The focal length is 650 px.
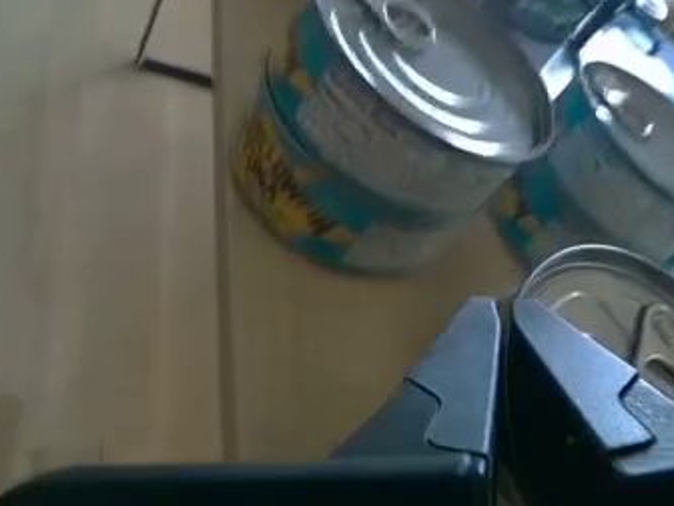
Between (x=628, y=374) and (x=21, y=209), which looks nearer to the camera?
(x=628, y=374)

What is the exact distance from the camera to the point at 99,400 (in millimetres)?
308

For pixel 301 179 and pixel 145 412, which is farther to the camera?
pixel 145 412

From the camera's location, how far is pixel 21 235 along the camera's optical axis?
0.337 m

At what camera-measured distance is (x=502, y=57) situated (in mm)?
204

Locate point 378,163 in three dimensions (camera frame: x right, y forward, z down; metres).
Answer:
(0.011, 0.171, -0.024)

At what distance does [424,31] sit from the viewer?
18.9cm

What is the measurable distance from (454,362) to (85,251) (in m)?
0.300

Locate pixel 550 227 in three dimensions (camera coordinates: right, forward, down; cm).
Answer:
(8.2, 23.9, -0.9)

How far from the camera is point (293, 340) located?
186 millimetres

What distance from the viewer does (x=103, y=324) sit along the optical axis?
0.329 metres

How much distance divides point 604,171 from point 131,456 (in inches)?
8.99

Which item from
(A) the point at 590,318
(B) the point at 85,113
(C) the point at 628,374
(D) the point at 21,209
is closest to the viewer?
(C) the point at 628,374

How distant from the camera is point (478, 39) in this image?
0.204m

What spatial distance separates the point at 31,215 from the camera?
34.5cm

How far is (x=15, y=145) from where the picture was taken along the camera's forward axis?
0.364 m

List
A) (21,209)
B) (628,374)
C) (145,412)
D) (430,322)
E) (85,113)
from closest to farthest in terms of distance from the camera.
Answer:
1. (628,374)
2. (430,322)
3. (145,412)
4. (21,209)
5. (85,113)

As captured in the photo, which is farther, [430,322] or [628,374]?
[430,322]

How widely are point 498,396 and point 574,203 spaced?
0.173 meters

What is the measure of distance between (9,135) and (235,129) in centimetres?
19.5

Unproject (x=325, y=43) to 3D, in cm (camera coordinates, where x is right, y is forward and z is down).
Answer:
(-0.2, 16.4, -5.3)

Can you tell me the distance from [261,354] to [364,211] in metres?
0.047

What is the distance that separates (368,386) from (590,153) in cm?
11.1
